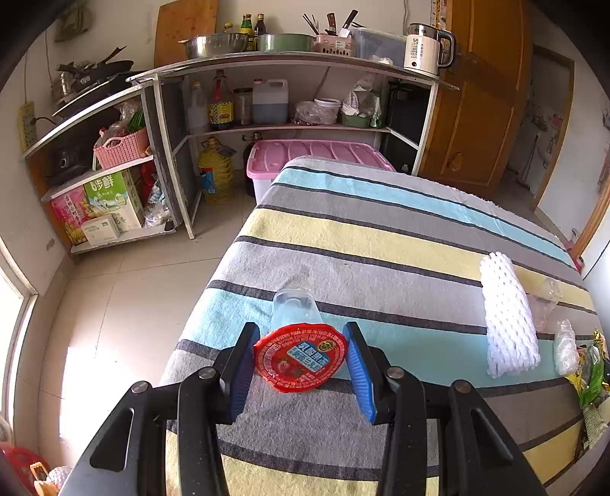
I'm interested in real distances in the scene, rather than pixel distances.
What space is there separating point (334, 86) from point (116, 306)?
140.9 centimetres

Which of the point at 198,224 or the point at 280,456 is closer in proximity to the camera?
the point at 280,456

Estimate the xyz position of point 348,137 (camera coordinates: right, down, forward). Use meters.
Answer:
(0.230, -0.651, 1.035)

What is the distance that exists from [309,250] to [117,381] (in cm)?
77.6

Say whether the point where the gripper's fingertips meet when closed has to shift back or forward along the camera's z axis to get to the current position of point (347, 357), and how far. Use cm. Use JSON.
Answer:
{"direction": "back", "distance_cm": 2.7}

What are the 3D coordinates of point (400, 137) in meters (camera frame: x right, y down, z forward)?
(0.471, -0.623, 0.937)

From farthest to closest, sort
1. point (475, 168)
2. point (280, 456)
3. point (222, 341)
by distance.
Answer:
1. point (475, 168)
2. point (222, 341)
3. point (280, 456)

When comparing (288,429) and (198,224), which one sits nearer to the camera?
(288,429)

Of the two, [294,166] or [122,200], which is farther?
[122,200]

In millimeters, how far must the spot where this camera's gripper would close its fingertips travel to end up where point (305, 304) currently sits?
20

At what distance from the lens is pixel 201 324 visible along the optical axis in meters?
0.142

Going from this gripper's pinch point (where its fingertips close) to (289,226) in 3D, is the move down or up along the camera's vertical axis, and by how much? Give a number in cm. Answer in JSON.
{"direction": "up", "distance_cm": 7.3}

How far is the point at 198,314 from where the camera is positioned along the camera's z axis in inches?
5.81

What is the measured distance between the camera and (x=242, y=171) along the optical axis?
1.128m

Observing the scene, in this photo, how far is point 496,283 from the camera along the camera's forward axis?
0.481 ft

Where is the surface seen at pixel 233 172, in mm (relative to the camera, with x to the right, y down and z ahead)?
(-345, -477, 1079)

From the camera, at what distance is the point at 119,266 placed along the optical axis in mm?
820

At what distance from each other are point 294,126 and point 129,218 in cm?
84.1

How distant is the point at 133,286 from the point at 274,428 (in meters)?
0.932

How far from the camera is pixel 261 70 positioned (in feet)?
2.570

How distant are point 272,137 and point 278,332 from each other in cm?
110.2

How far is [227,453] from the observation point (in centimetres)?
8.9

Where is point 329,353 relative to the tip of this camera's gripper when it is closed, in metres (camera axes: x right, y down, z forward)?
(0.013, 0.005, -0.027)

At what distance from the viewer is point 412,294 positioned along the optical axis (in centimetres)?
16.6

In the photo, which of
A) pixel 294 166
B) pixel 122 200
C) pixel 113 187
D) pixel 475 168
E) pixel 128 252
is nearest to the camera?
pixel 294 166

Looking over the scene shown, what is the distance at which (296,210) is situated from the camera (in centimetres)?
23.3

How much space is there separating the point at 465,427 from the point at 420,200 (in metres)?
0.281
